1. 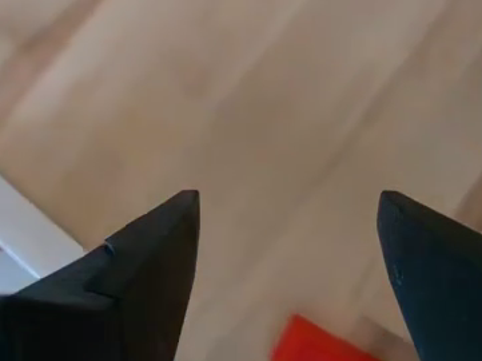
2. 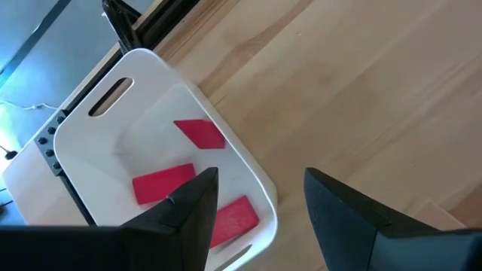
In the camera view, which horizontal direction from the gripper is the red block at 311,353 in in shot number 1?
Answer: Right
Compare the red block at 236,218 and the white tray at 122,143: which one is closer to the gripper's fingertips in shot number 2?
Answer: The red block
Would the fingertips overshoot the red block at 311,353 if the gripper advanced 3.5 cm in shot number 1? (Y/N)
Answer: N
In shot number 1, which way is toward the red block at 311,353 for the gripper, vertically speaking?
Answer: Down
